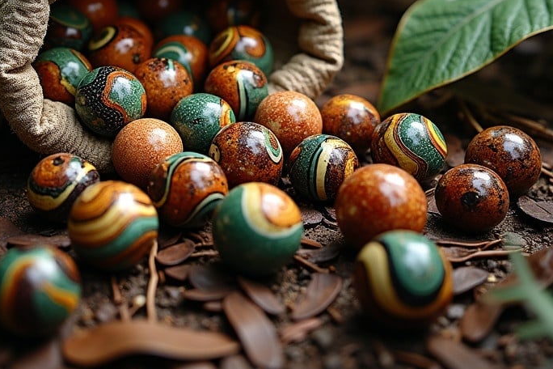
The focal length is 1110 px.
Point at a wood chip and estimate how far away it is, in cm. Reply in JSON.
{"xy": [143, 343], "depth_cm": 18.2}
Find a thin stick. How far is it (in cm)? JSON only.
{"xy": [152, 285], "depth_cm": 19.9}
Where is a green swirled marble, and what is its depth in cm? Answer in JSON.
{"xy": [256, 229], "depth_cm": 19.4}
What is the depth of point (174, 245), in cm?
21.0
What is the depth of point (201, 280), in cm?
20.1
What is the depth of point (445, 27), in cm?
26.2
